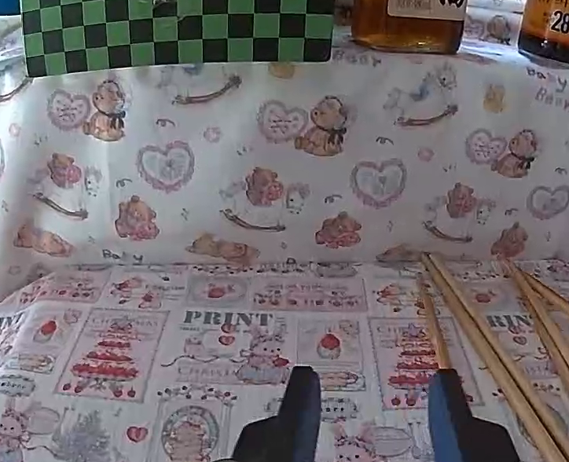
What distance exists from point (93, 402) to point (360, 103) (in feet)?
0.736

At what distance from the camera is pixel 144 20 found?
0.755 feet

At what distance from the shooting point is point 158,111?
0.274 m

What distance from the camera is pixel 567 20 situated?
278 millimetres

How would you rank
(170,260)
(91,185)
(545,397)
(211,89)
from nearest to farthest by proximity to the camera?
(545,397) < (211,89) < (91,185) < (170,260)

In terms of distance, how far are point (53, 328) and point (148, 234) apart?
0.088 metres

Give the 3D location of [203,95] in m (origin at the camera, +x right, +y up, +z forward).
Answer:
(-0.049, 0.078, 0.272)

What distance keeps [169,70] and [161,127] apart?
34 mm

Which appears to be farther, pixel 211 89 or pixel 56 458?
pixel 211 89

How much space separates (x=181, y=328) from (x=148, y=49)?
16.0 centimetres

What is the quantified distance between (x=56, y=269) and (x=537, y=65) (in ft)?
1.213

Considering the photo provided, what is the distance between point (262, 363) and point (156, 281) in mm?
107

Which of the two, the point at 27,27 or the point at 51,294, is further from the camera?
the point at 51,294

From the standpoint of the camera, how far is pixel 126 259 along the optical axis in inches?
12.71

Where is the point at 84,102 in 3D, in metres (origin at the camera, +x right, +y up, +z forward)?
(-0.124, 0.078, 0.271)

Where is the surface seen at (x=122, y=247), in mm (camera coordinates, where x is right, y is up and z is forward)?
(-111, -10, 317)

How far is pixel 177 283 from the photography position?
0.320m

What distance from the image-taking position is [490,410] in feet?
0.720

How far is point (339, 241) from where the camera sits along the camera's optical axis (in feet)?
1.054

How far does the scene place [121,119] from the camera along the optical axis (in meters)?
0.275

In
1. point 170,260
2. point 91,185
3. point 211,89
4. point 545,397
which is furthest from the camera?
point 170,260

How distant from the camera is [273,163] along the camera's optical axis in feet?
0.956

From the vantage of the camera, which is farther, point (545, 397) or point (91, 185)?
point (91, 185)
